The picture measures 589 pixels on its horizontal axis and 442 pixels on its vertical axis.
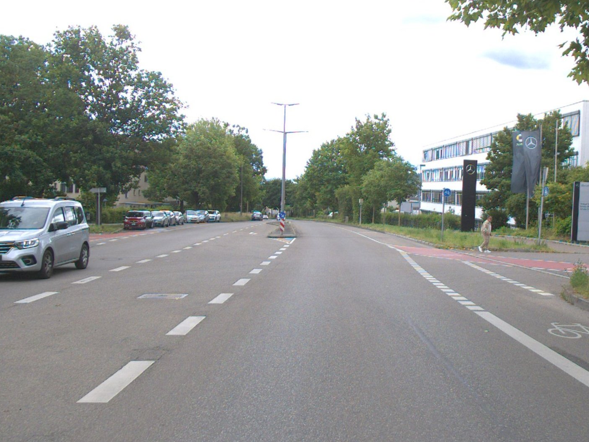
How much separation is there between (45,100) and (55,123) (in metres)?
2.19

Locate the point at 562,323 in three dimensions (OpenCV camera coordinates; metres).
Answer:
(3.82, 1.39, 9.40)

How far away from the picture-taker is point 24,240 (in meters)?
15.3

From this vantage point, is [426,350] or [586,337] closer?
[426,350]

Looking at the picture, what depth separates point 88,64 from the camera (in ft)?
177

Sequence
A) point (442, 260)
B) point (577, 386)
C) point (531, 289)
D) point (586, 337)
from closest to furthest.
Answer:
point (577, 386) < point (586, 337) < point (531, 289) < point (442, 260)

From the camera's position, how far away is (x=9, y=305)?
37.0 ft

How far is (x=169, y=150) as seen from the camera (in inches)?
2329

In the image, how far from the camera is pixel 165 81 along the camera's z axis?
2278 inches

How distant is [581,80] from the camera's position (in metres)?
9.49

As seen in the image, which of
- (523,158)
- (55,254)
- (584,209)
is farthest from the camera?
(523,158)

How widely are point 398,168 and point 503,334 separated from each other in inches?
1990

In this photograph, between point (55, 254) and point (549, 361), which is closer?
point (549, 361)

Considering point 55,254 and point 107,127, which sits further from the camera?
point 107,127

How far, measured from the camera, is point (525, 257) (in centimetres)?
2481

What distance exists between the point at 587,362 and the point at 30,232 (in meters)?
12.5

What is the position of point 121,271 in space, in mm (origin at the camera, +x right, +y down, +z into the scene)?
(-4333, 1212, 17345)

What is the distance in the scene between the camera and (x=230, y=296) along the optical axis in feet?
40.8

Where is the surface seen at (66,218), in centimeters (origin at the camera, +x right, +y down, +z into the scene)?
(-570, -7, 1736)

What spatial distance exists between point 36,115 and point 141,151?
9018 millimetres

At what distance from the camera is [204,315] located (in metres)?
10.0

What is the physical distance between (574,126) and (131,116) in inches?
1581

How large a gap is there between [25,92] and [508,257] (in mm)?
45871
